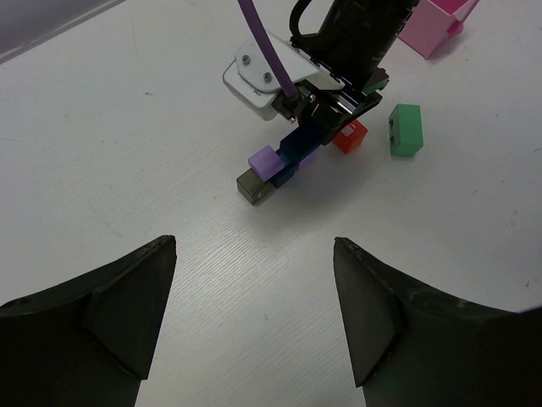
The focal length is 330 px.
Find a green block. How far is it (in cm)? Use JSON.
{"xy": [405, 118], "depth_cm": 41.2}
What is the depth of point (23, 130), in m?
0.429
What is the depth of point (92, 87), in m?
0.453
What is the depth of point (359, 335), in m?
0.108
